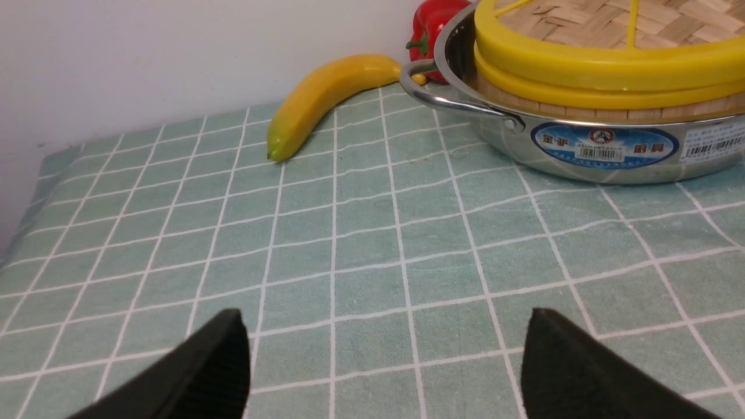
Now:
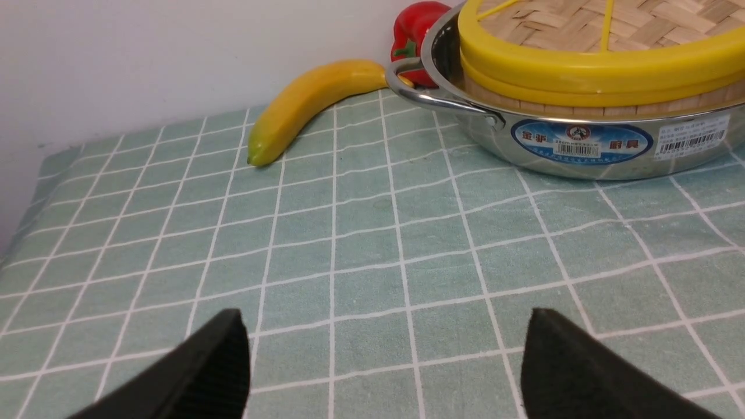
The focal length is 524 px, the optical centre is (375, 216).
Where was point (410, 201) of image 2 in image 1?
[411, 201]
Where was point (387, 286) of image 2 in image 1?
[388, 286]
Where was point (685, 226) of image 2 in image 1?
[687, 225]
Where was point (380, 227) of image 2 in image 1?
[380, 227]
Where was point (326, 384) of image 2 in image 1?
[326, 384]
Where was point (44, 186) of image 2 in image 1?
[44, 186]
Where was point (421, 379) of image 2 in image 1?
[422, 379]
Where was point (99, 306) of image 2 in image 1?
[99, 306]
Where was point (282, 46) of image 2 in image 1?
[282, 46]
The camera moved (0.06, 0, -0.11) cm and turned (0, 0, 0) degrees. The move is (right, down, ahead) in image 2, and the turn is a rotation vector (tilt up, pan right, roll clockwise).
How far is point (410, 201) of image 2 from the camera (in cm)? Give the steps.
In image 1: (411, 201)
Lens distortion: small
Without the rotation = (411, 201) rotated by (0, 0, 0) degrees = (411, 201)
Parallax in x = 411 - 410 = 1 px, too small to triangulate
Depth by eye ≈ 38.0 cm
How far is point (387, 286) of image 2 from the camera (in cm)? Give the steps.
In image 1: (388, 286)
Lens distortion: small
Without the rotation = (388, 286) rotated by (0, 0, 0) degrees = (388, 286)
Parallax in x = 388 - 387 = 1 px, too small to triangulate
Depth by eye ≈ 32.2 cm
